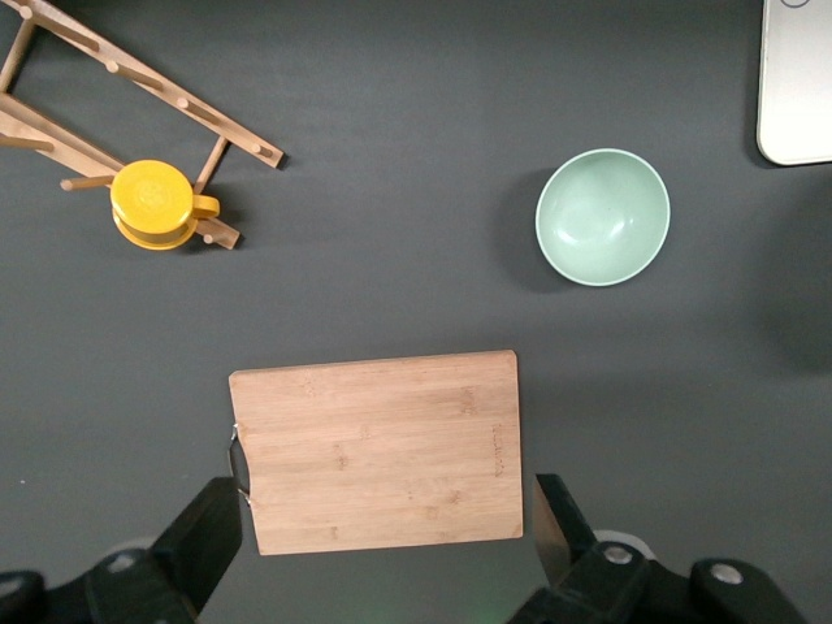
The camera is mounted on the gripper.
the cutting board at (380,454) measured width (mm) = 325
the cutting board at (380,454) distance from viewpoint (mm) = 595
